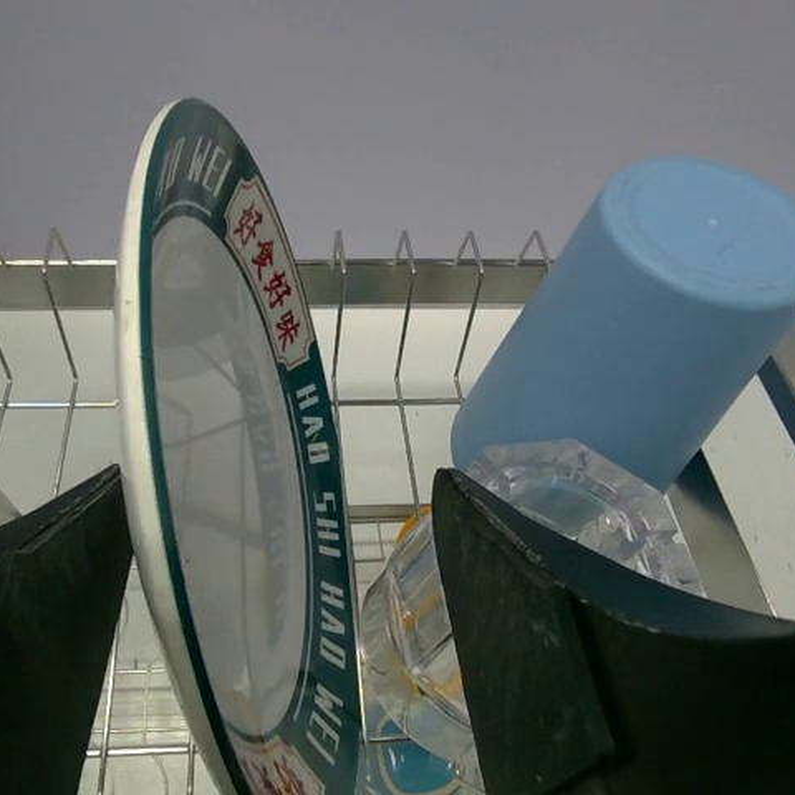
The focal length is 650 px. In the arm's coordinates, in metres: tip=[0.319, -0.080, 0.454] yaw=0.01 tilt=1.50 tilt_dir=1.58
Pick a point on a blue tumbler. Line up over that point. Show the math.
Blue tumbler: pixel (689, 265)
Spot straight below the gripper: (275, 579)
Gap right in the image ≈ 0.101 m
Gap up in the image ≈ 0.054 m
Image right, in the arm's axes = (cos(yaw), sin(yaw)) = (cos(0.01), sin(0.01)) = (1.000, 0.010)
Image up, in the arm's axes = (-sin(yaw), cos(yaw)) = (-0.010, 1.000)
Move = gap right × image right + gap up × image up = 0.101 × (1.000, 0.010) + 0.054 × (-0.010, 1.000) = (0.100, 0.055) m
New position = tip + move = (0.319, -0.080) + (0.100, 0.055) = (0.419, -0.025) m
Length of the move = √(0.100² + 0.055²) = 0.114 m
Lined up before moving (within 0.02 m)? 0.114 ≥ 0.02, so no
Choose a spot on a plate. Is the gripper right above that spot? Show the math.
Plate: pixel (231, 439)
Spot straight below the gripper: (275, 579)
Gap right in the image ≈ -0.016 m
Gap up in the image ≈ 0.030 m
Image right, in the arm's axes = (cos(yaw), sin(yaw)) = (cos(0.01), sin(0.01)) = (1.000, 0.010)
Image up, in the arm's axes = (-sin(yaw), cos(yaw)) = (-0.010, 1.000)
Move = gap right × image right + gap up × image up = -0.016 × (1.000, 0.010) + 0.030 × (-0.010, 1.000) = (-0.016, 0.030) m
New position = tip + move = (0.319, -0.080) + (-0.016, 0.030) = (0.303, -0.050) m
Length of the move = √((-0.016)² + 0.030²) = 0.034 m
Lined up (within 0.02 m)? 0.034 ≥ 0.02, so no
